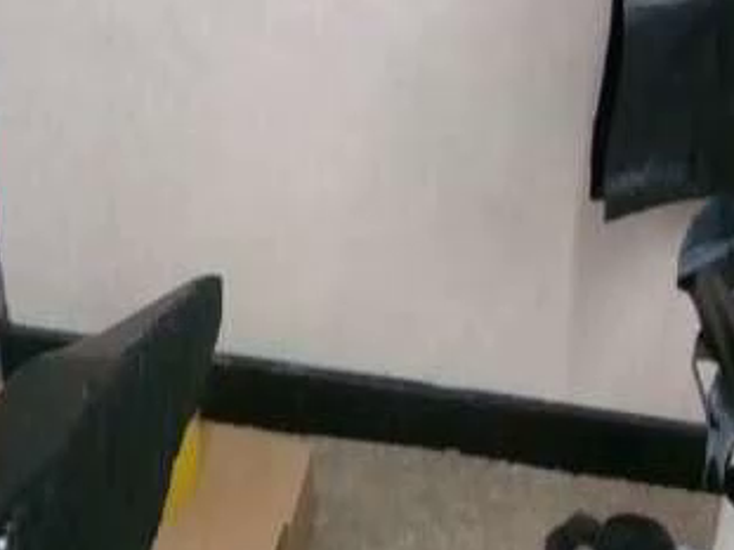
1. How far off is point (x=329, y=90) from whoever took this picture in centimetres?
approx. 57.3 cm
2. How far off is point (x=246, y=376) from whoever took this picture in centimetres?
approx. 66.1 cm
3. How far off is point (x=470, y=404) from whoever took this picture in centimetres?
approx. 63.9 cm
